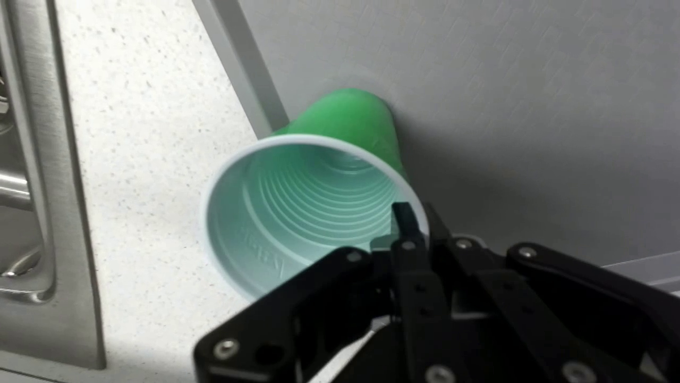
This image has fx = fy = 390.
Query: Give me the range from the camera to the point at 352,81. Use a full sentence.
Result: The distance from the camera to the point at 352,81 is 24 cm.
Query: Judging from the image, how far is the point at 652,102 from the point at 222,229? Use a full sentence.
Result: Measured point to point, the point at 652,102 and the point at 222,229 are 25 cm apart.
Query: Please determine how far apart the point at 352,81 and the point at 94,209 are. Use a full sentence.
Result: In the real scene, the point at 352,81 and the point at 94,209 are separated by 23 cm, point to point.
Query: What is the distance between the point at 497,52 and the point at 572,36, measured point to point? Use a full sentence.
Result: distance from the point at 497,52 to the point at 572,36 is roughly 4 cm
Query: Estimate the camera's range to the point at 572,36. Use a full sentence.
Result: The z-distance from the camera to the point at 572,36 is 22 cm.
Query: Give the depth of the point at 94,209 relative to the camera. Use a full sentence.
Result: The z-distance from the camera to the point at 94,209 is 31 cm.
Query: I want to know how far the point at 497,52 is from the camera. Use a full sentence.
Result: The point at 497,52 appears at a camera distance of 23 cm.
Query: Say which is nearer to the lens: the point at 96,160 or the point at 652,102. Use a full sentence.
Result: Weighing the point at 96,160 against the point at 652,102 for camera distance, the nearer is the point at 652,102.
